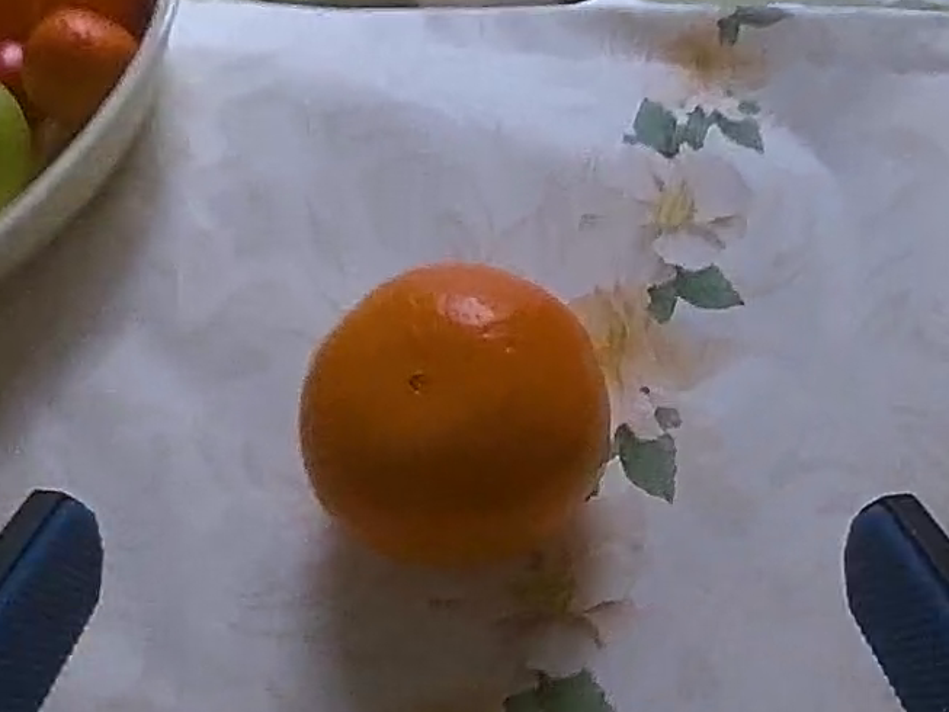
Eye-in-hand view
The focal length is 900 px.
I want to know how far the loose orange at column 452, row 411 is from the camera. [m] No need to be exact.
0.15 meters, roughly.
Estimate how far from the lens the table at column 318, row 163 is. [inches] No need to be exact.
Close to 10 inches.
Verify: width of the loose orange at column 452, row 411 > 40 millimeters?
yes
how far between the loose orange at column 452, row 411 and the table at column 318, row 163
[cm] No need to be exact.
12 centimeters
